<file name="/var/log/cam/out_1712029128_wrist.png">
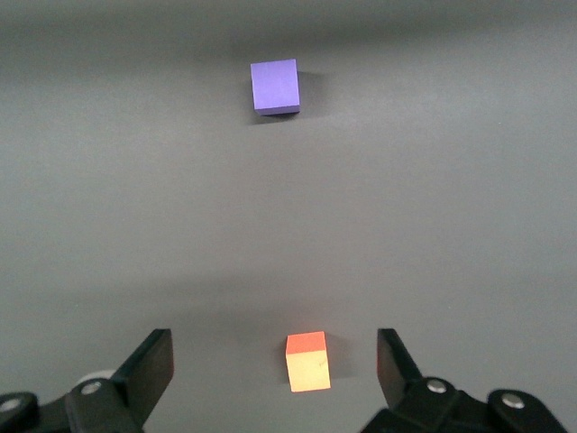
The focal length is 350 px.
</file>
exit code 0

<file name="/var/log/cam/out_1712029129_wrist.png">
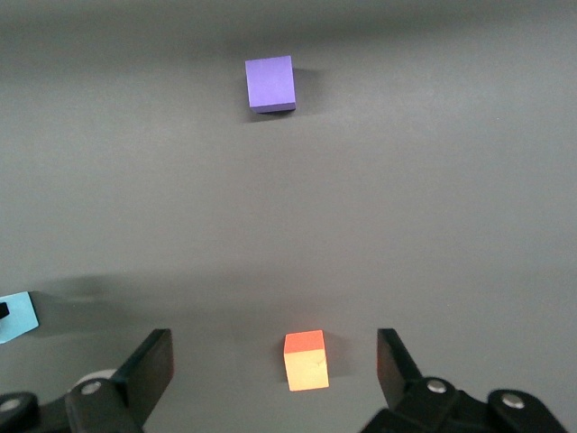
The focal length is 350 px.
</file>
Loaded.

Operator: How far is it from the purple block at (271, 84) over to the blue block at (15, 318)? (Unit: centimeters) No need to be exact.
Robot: About 53cm
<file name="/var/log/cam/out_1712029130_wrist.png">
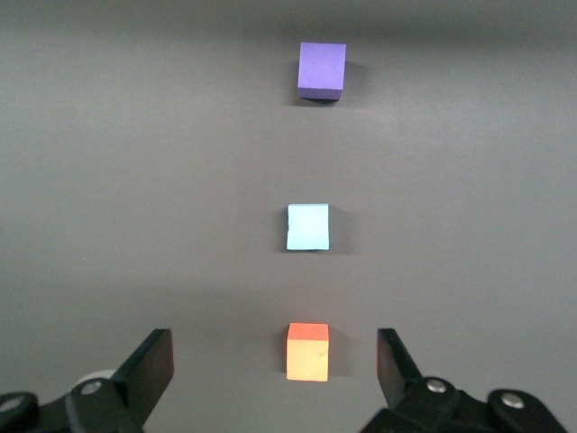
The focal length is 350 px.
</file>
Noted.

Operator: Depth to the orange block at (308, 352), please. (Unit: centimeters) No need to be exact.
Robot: About 50cm
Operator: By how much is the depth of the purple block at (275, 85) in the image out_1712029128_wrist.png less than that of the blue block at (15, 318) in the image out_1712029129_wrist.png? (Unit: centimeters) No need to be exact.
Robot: 8cm
